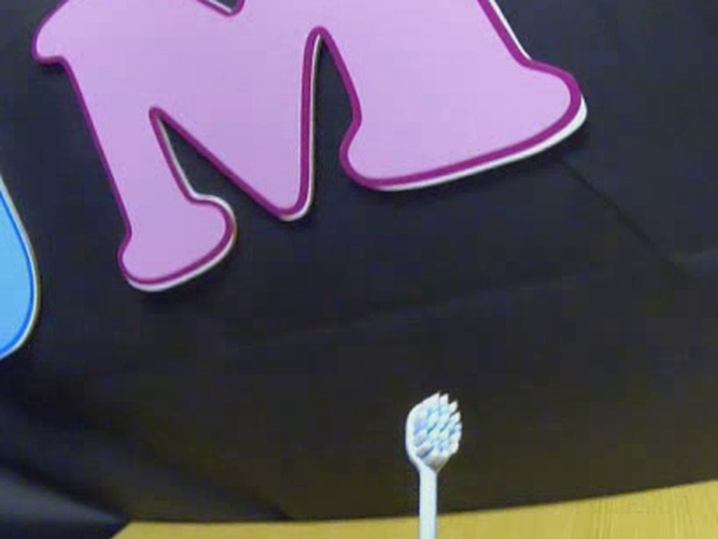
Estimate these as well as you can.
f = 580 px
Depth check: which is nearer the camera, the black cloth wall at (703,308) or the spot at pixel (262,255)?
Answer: The nearer one is the black cloth wall at (703,308).
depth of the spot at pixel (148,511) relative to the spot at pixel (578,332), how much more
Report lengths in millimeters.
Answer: The spot at pixel (148,511) sits 292 mm further back.
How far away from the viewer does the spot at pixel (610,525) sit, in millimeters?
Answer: It's 358 mm away.
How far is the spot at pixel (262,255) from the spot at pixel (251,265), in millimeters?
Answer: That's roughly 13 mm.
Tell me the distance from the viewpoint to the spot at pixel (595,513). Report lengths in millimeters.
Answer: 382 mm or so.
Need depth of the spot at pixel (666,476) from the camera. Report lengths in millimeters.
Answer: Depth: 367 mm.
